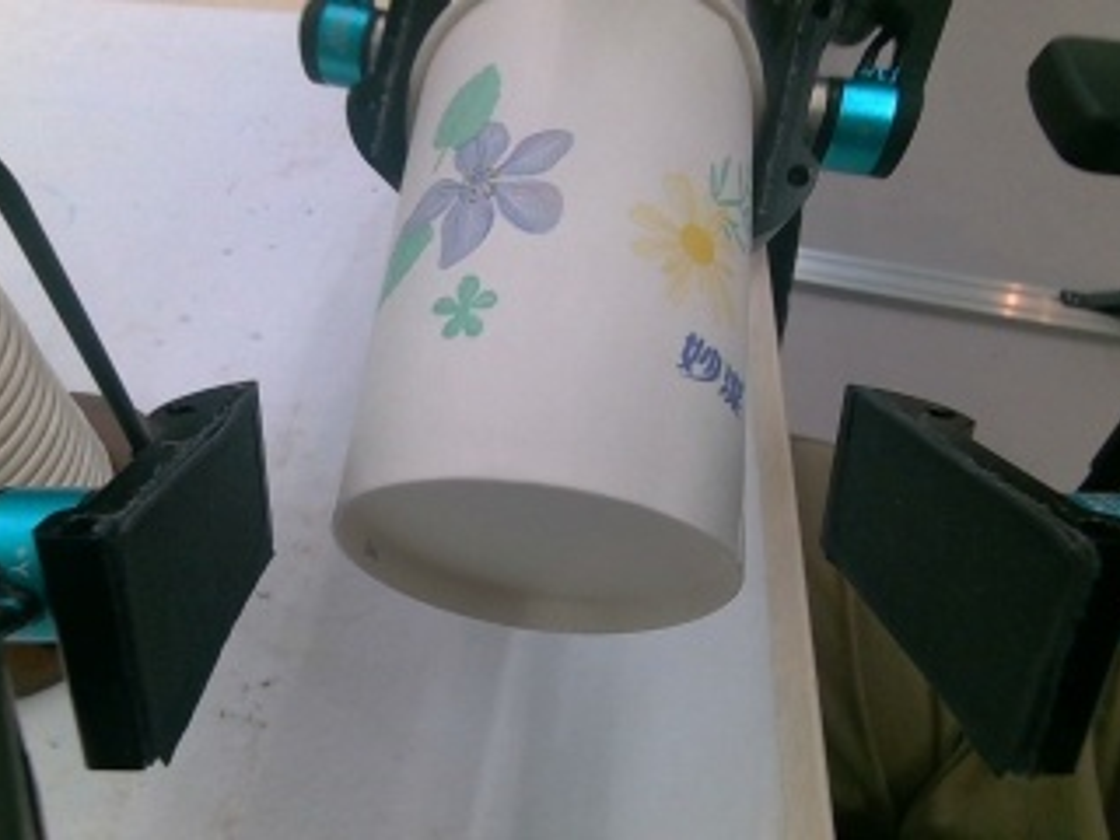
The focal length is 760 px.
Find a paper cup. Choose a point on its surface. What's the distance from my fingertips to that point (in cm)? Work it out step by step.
Where the fingertips would meet: pixel (544, 469), depth ≈ 11.4 cm
Paper cup: pixel (537, 509), depth ≈ 8.8 cm
Forward = object depth - fingertip depth = 8.8 - 11.4 = -2.6 cm
Right of the fingertips ≈ -0.3 cm
Down from the fingertips ≈ 0.3 cm
Total distance = √(forward² + right² + down²) = √((-2.6)² + (-0.3)² + 0.3²) = 2.6 cm
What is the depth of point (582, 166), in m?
0.10
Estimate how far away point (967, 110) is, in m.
1.35
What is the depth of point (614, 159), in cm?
9.9
